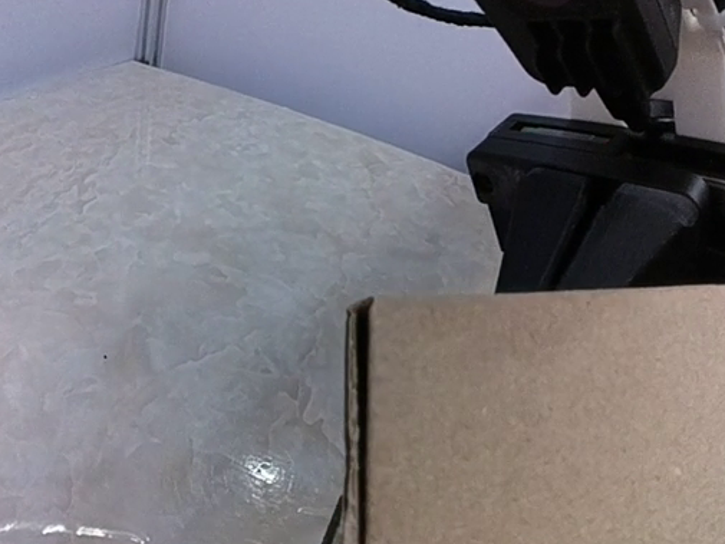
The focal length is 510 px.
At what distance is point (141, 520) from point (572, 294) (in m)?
0.197

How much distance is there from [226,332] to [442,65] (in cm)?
43.8

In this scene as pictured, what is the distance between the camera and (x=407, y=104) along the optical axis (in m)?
0.610

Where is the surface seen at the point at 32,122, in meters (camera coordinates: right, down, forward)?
(-0.339, -0.150, 0.428)

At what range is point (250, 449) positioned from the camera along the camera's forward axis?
22.5 cm

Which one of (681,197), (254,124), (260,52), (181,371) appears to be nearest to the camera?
(681,197)

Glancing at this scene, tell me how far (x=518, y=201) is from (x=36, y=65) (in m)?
0.655

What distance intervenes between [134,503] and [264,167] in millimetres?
331

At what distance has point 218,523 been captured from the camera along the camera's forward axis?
7.50 inches

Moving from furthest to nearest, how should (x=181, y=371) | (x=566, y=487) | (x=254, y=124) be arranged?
(x=254, y=124) > (x=181, y=371) > (x=566, y=487)

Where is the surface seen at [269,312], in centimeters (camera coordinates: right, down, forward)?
(-5.7, 2.4, 30.4)

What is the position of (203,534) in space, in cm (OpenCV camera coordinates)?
(-6.6, 10.9, 18.5)

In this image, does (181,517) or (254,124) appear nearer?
(181,517)

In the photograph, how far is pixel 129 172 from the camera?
15.49 inches

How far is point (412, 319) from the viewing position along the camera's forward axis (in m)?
0.062

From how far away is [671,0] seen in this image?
0.246ft

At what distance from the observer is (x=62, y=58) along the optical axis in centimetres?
55.3

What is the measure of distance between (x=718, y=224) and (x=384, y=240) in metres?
0.312

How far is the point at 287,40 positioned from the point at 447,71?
22.1 cm

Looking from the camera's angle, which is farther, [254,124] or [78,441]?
[254,124]

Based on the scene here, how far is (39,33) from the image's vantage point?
1.631 feet

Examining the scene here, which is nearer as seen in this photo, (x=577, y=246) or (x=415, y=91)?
(x=577, y=246)

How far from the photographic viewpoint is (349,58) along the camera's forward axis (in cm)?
60.7
